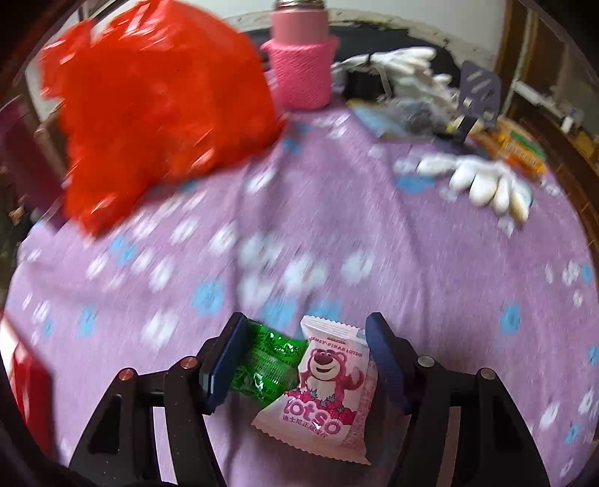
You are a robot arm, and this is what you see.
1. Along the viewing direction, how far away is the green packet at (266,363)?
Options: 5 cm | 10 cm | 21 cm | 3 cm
10 cm
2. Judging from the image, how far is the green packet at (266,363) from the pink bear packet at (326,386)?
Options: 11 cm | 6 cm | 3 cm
3 cm
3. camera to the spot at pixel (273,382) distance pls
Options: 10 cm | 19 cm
10 cm
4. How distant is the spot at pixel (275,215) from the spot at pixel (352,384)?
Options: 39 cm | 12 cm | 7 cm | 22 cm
12 cm
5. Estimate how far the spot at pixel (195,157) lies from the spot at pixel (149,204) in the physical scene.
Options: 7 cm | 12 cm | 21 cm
7 cm
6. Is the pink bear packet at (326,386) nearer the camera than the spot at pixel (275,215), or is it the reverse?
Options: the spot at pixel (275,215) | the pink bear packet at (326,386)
the pink bear packet at (326,386)
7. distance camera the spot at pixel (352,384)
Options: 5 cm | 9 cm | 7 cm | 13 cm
9 cm
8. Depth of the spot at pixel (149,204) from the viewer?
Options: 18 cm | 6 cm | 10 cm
18 cm
